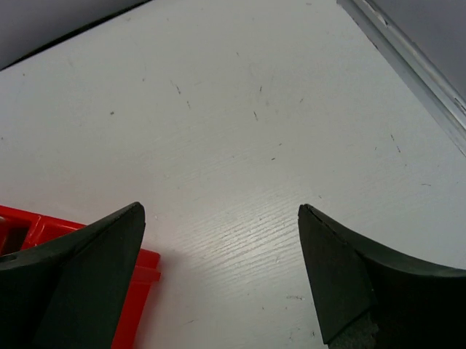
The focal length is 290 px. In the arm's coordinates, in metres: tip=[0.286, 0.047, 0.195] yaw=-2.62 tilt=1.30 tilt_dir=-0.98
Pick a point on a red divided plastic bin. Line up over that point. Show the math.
Red divided plastic bin: at (31, 229)
Going straight down, the gripper lands at: (268, 258)
Error right in the picture ≈ -0.243 m
Error up in the picture ≈ 0.025 m
Picture right, in the arm's axes = (cos(yaw), sin(yaw)) = (cos(-2.62), sin(-2.62)) = (-0.867, -0.498)
Picture up, in the arm's axes = (-sin(yaw), cos(yaw)) = (0.498, -0.867)
Move = error right × picture right + error up × picture up = -0.243 × (-0.867, -0.498) + 0.025 × (0.498, -0.867) = (0.223, 0.099) m
New position = tip + move = (0.286, 0.047) + (0.223, 0.099) = (0.509, 0.146) m
Length of the move = √(0.223² + 0.099²) = 0.244 m
Lined up to begin with (within 0.02 m)? 0.244 ≥ 0.02, so no
